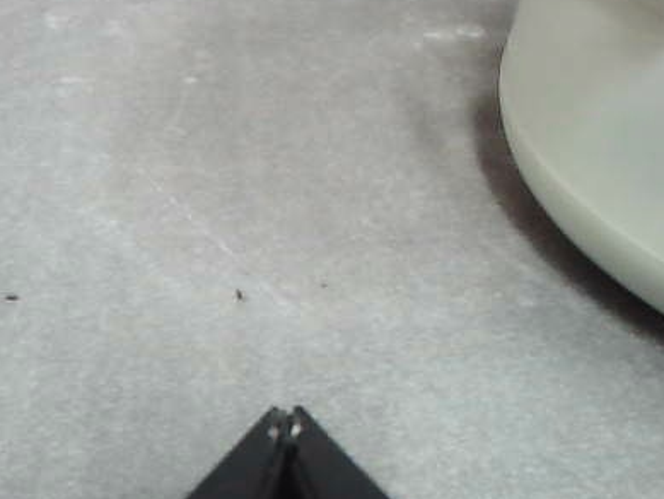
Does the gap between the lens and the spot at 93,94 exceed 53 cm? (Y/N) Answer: N
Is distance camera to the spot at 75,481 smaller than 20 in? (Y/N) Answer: Y
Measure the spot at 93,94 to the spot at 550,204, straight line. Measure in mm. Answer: Somewhere around 195 mm.
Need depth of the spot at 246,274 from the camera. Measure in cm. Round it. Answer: Depth: 26 cm.
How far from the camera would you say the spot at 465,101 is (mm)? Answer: 348 mm or so.
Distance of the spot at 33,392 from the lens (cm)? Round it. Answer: Somewhere near 21 cm.
